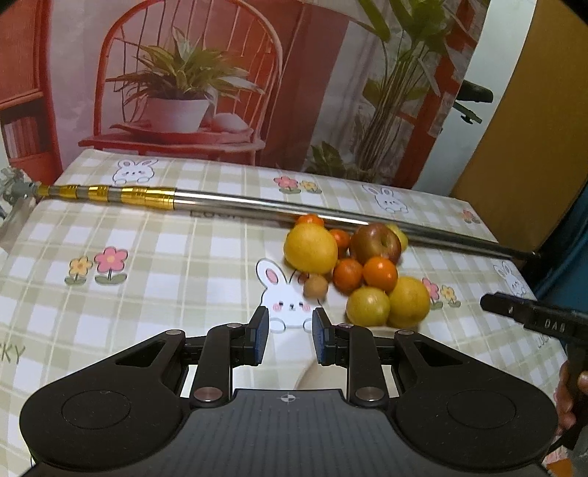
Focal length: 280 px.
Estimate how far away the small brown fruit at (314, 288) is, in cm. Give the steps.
Real size ≈ 3.1 cm
Opposite edges: (312, 302), (318, 275)
Size in the image = √((318 - 312)² + (302 - 275)²) = 28 px
Distance = focal length · real size / size in the image = 280 · 3.1 / 28 = 31.0 cm
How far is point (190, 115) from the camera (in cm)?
53.6
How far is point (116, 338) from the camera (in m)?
0.210
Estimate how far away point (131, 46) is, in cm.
37.3
